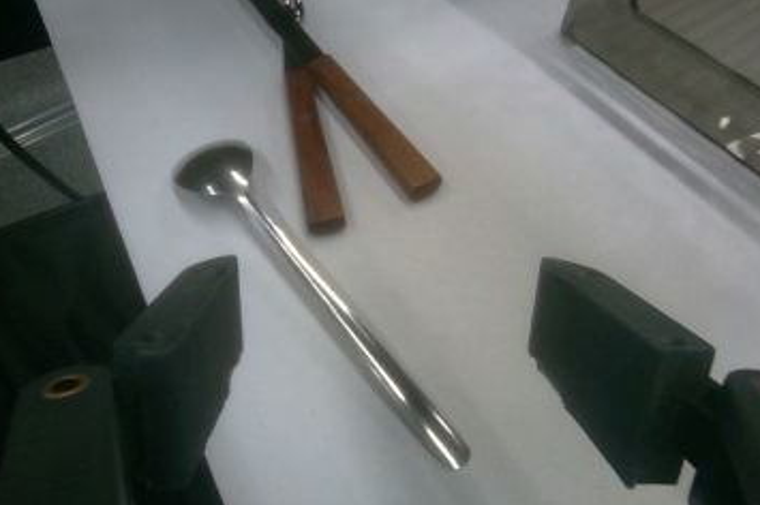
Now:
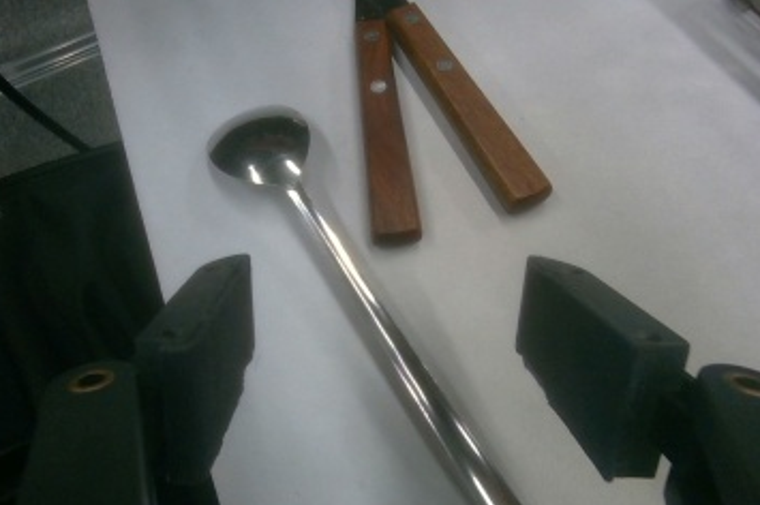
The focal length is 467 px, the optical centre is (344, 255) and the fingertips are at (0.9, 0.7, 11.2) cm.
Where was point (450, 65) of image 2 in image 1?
[359, 97]
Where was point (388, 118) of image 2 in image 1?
[315, 140]
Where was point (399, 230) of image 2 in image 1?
[326, 218]
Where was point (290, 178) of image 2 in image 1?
[238, 188]
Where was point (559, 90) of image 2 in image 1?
[444, 109]
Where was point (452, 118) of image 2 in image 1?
[364, 135]
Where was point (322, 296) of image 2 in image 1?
[272, 278]
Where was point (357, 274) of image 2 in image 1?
[300, 258]
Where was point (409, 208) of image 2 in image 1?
[335, 203]
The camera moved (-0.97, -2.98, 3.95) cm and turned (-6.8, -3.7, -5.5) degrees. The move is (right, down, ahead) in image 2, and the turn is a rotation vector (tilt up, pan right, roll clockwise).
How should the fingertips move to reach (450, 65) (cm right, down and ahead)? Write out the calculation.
Same point in image 1: (359, 97)
Lens distortion: small
Corrected for the turn = (359, 97) rotated by (6.8, 3.7, 5.5) degrees = (409, 35)
Parallax in x = 409 − 450 = -41 px
Pixels from centre = 409 − 344 = 65 px
Depth = (focal length × move right − pixels from centre × move ahead) ÷ parallax = (467 × (-0.97) − 65 × 3.95) ÷ (-41) = (-452.99 − 256.75) ÷ (-41) = -709.74 ÷ (-41) = 17.3 cm
Right of the camera = (x − centre x) × depth ÷ focal length = (450 − 344) × 17.3 ÷ 467 = 3.9 cm
Down from the camera = (y − centre y) × depth ÷ focal length = (65 − 255) × 17.3 ÷ 467 = -7.0 cm
Offset = (right, down, depth) − fingertips = (3.9, -7.0, 17.3) − (0.9, 0.7, 11.2) = (3.0, -7.7, 6.1) cm
If I closed now, would that point be between the fingertips? no
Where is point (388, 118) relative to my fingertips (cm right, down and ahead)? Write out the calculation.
Same point in image 1: (315, 140)
Lens distortion: small
Corrected for the turn = (315, 140) rotated by (6.8, 3.7, 5.5) degrees = (359, 78)
Parallax in y = 78 − 118 = -40 px
Pixels from centre = 78 − 255 = -177 px
Depth = (focal length × move down − pixels from centre × move ahead) ÷ parallax = (467 × (-2.98) − (-177) × 3.95) ÷ (-40) = (-1391.66 − (-699.15)) ÷ (-40) = -692.51 ÷ (-40) = 17.3 cm
Right of the camera = (x − centre x) × depth ÷ focal length = (388 − 344) × 17.3 ÷ 467 = 1.6 cm
Down from the camera = (y − centre y) × depth ÷ focal length = (118 − 255) × 17.3 ÷ 467 = -5.1 cm
Offset = (right, down, depth) − fingertips = (1.6, -5.1, 17.3) − (0.9, 0.7, 11.2) = (0.7, -5.8, 6.1) cm
If I closed now, would that point be between the fingertips? no
